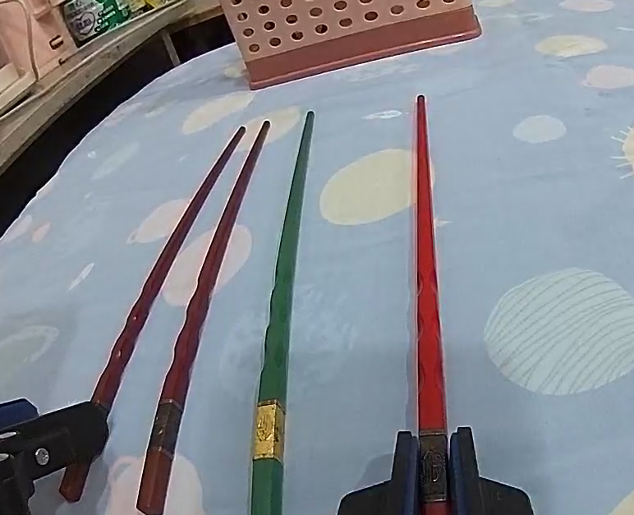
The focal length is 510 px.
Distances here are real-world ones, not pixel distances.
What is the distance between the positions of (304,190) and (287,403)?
0.117 metres

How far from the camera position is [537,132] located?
0.703 ft

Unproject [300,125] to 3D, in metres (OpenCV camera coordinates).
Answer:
(-0.013, -0.080, 0.305)

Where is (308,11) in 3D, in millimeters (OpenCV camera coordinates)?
(-15, -182, 349)

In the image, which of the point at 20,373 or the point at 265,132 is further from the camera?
the point at 265,132

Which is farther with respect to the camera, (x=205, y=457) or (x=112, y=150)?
(x=112, y=150)

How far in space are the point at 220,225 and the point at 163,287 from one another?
0.040 meters

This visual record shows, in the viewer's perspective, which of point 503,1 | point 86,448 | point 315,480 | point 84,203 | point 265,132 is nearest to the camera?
point 315,480

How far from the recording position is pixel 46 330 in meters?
0.248

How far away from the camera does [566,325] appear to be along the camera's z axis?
13.5cm

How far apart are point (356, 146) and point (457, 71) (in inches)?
3.71

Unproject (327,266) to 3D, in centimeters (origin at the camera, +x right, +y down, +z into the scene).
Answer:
(0.4, 0.3, 19.4)

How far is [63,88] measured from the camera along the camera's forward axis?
485mm

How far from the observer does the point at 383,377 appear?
147 millimetres

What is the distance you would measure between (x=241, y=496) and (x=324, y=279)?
85mm

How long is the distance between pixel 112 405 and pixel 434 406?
0.127m

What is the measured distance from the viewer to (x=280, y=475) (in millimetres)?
134

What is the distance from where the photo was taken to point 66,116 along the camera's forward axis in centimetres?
51.2

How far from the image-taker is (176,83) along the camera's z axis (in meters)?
0.522

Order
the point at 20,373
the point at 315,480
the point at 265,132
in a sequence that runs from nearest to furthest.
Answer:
the point at 315,480
the point at 20,373
the point at 265,132

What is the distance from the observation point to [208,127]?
14.25 inches

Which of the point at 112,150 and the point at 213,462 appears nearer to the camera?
the point at 213,462

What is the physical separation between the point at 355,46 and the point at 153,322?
25.4 centimetres
